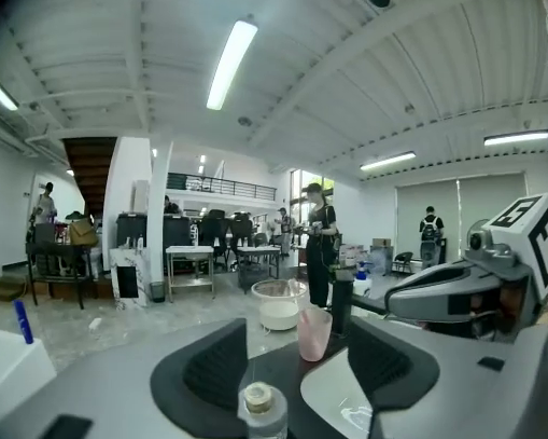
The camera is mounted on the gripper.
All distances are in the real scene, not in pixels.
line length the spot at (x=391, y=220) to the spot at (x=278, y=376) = 18 ft
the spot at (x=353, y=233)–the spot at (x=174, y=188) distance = 29 ft
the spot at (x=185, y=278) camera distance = 9 ft
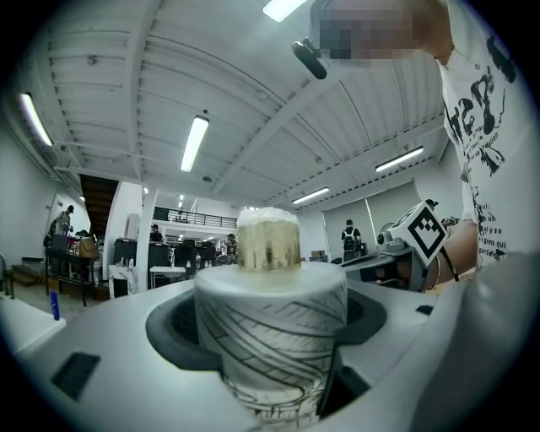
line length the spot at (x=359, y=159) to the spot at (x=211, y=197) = 14 ft
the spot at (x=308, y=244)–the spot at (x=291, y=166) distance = 13 ft
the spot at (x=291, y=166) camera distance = 10 ft
